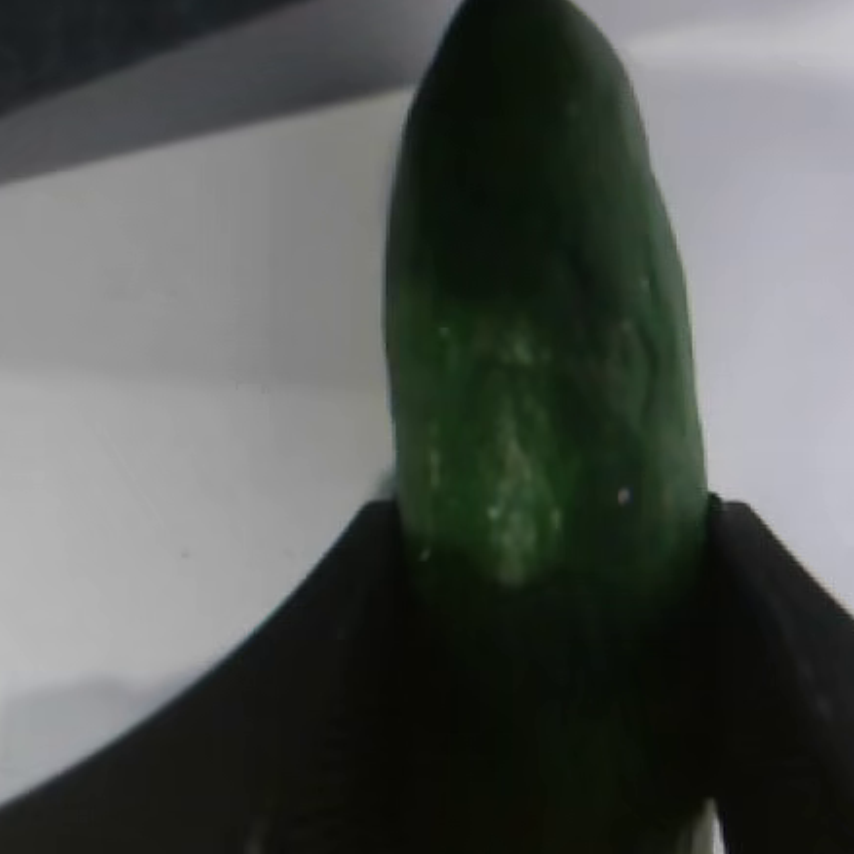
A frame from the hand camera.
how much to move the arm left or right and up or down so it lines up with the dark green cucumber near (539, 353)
Needs 0.001m left and 0.036m up to point at the dark green cucumber near (539, 353).
